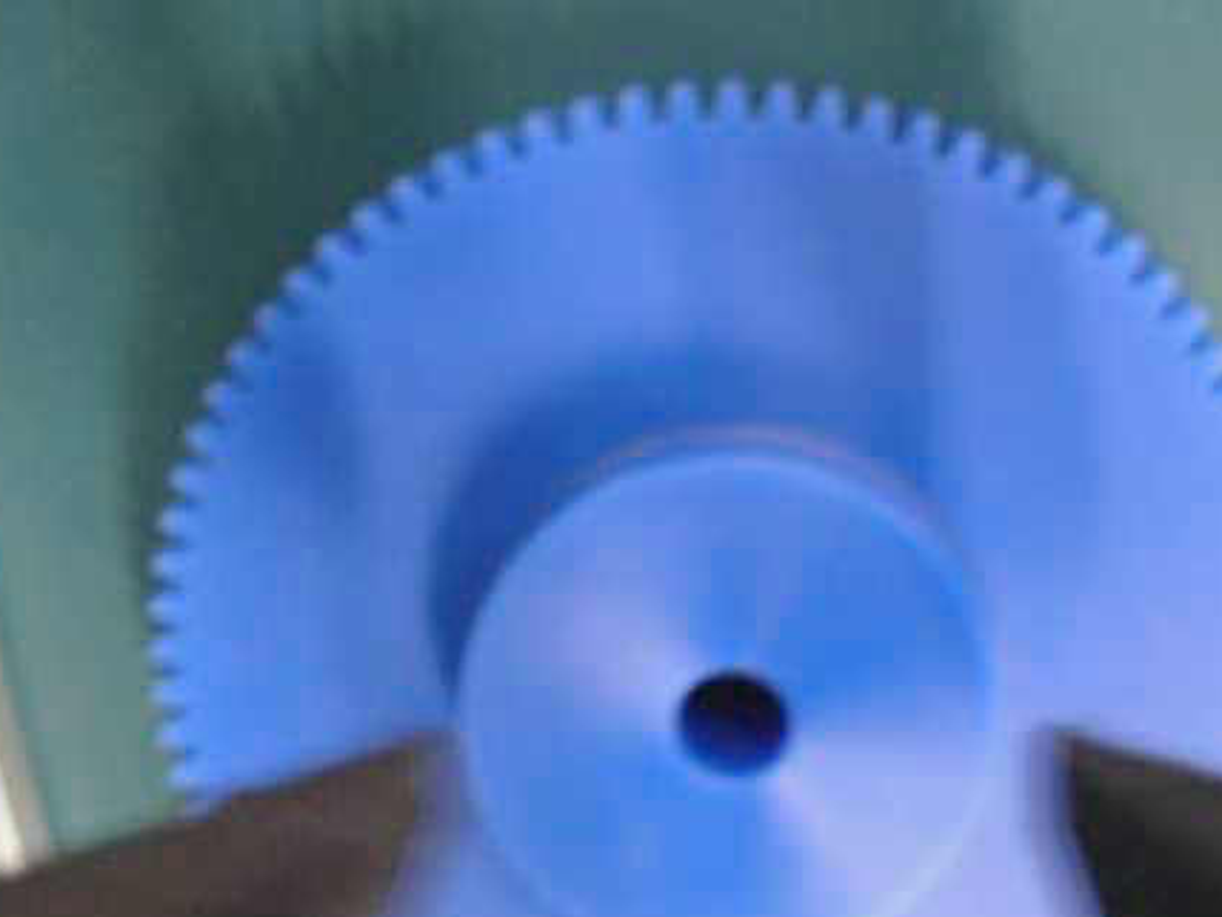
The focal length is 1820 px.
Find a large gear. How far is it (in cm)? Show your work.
Location: (855, 372)
Edge pixels: (440, 838), (1195, 309)
Span in the image = sqrt((1195 - 440)**2 + (838 - 309)**2) = 922 px
Physical span ~ 9.9 cm
Depth = focal length * physical span / span in the image = 1820 * 9.9 / 922 = 19.5 cm
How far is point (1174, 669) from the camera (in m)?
0.198
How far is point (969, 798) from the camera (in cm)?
19.3
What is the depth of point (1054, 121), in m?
0.191
